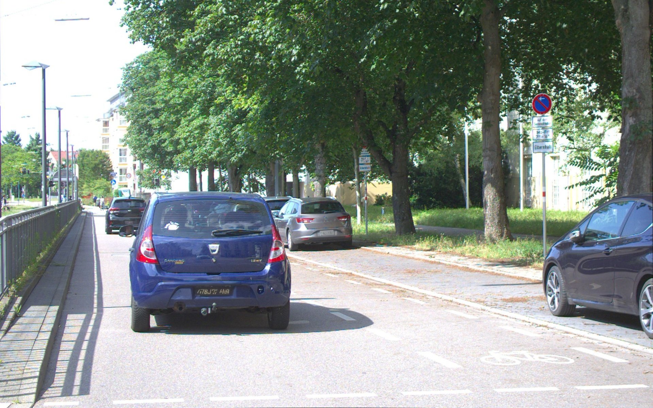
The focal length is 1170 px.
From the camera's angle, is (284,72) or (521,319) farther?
(284,72)

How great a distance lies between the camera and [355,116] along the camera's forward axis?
3625 centimetres

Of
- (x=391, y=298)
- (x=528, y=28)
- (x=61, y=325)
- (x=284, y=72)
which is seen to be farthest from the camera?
(x=284, y=72)

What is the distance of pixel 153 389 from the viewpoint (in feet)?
28.7

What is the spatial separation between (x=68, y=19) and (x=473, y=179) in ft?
112

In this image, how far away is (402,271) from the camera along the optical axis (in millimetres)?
22348

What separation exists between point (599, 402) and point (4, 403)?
13.6 ft

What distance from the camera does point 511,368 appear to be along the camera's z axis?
9.87m

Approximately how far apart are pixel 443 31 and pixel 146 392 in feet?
67.3

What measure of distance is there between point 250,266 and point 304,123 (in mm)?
23433

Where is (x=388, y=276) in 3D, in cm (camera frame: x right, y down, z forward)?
(118, 140, 2148)

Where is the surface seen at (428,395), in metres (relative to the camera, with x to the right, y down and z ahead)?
(0.77, 1.43, 8.56)

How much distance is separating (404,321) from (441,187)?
199 feet

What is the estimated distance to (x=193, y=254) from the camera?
457 inches

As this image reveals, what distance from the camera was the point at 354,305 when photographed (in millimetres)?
15712

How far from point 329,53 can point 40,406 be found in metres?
20.3

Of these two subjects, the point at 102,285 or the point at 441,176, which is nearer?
the point at 102,285

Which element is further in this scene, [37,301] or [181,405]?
[37,301]

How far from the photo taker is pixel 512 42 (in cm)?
2776

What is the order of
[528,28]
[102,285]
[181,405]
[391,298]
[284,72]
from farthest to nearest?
1. [284,72]
2. [528,28]
3. [102,285]
4. [391,298]
5. [181,405]

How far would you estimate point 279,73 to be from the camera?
31.0m

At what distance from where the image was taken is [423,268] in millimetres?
23013

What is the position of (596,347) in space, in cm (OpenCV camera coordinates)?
(263, 142, 1124)
